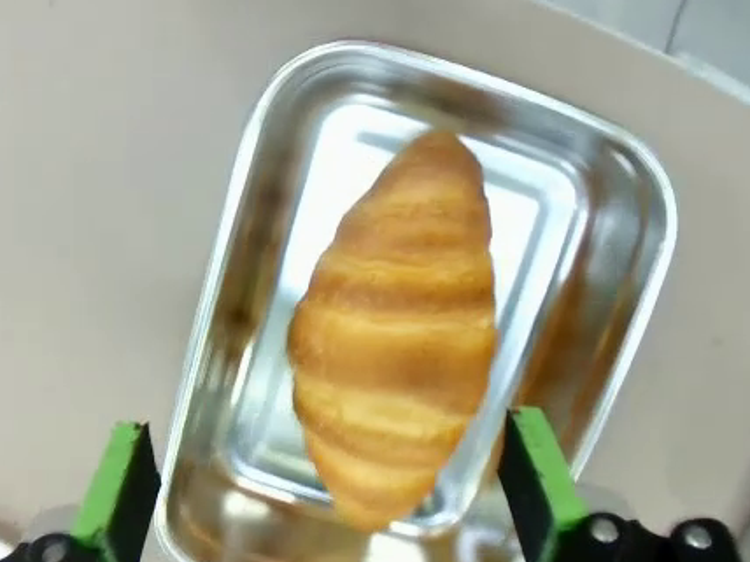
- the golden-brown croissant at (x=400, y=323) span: 0.121 m.
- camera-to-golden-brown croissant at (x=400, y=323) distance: 0.186 m.
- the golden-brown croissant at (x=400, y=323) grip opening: 0.063 m.
